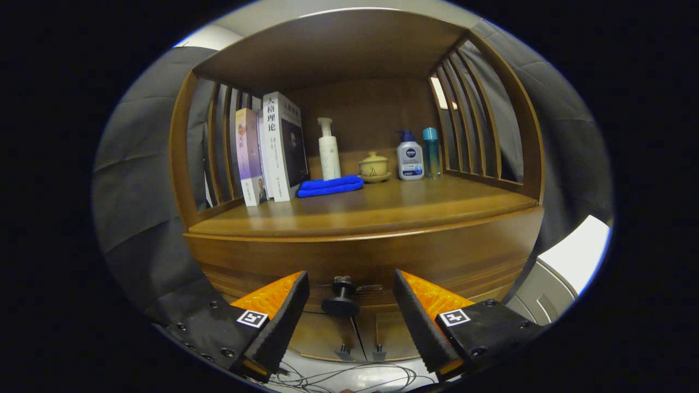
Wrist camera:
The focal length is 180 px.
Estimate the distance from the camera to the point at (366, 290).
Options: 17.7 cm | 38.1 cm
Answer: 17.7 cm
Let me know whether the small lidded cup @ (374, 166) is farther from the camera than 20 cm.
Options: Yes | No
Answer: Yes
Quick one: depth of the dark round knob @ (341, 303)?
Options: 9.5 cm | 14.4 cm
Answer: 14.4 cm
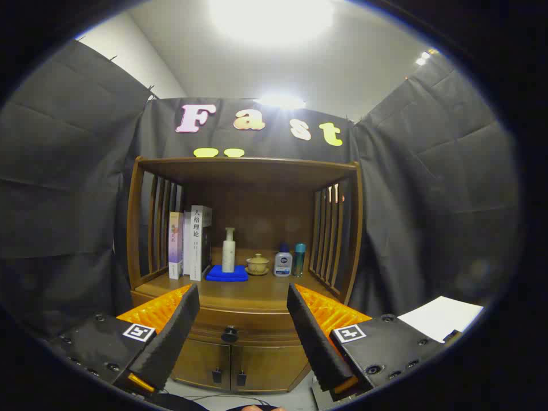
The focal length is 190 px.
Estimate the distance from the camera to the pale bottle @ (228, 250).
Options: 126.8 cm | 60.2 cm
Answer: 60.2 cm
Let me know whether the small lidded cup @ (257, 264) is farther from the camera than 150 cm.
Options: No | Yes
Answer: No
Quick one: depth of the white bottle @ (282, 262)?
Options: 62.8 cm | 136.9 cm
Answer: 62.8 cm
